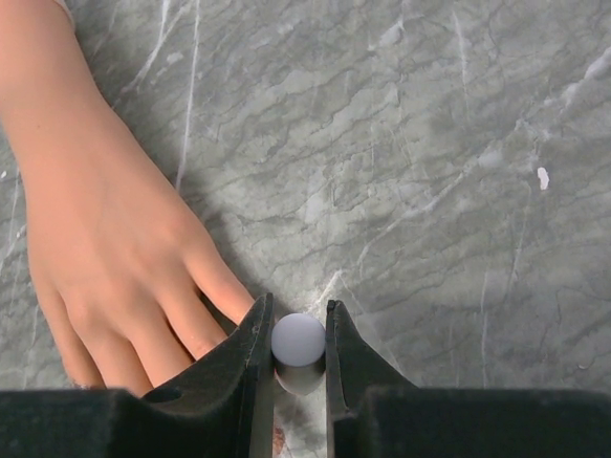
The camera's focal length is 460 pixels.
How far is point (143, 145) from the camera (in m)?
0.223
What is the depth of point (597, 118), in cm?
16.0
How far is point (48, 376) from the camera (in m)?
0.229
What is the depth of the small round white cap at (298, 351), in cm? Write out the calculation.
True size: about 2.4 cm
Edge pixels: (298, 313), (298, 395)
Size in pixels = 395 - 313 = 82 px
Depth = focal length * true size / size in pixels = 460 * 2.4 / 82 = 13.5 cm
